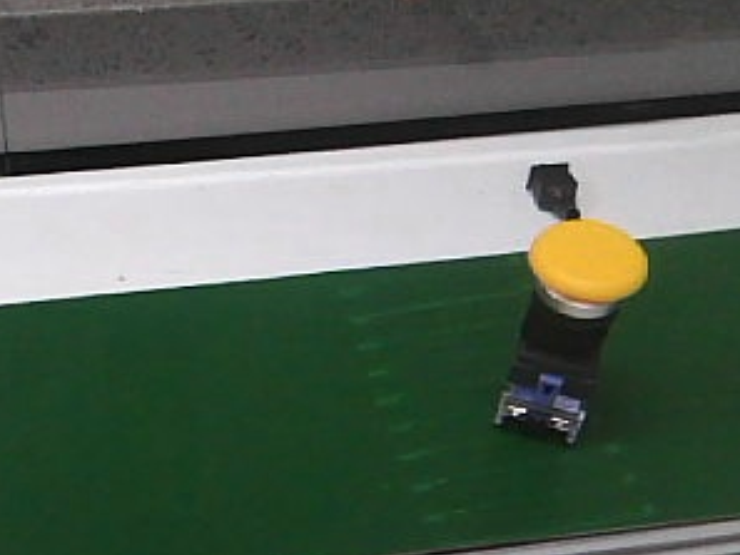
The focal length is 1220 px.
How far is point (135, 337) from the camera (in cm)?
47.8
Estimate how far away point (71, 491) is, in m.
0.426
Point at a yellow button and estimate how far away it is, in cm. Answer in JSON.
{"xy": [584, 257], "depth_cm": 39.8}
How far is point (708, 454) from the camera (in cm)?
43.6
